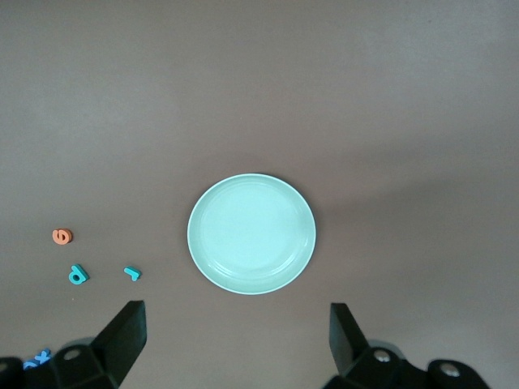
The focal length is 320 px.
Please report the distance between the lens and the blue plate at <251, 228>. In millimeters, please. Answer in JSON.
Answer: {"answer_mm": 505}
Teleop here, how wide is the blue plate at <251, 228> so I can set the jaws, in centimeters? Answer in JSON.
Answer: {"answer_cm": 19.8}
